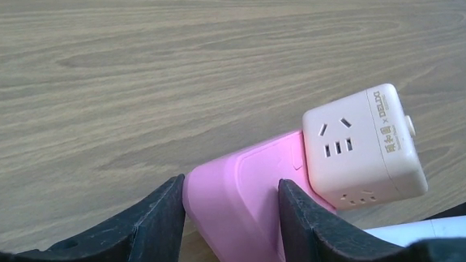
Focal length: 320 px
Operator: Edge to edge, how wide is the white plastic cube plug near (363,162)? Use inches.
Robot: 2.2 in
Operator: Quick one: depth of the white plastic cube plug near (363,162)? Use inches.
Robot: 6.6 in
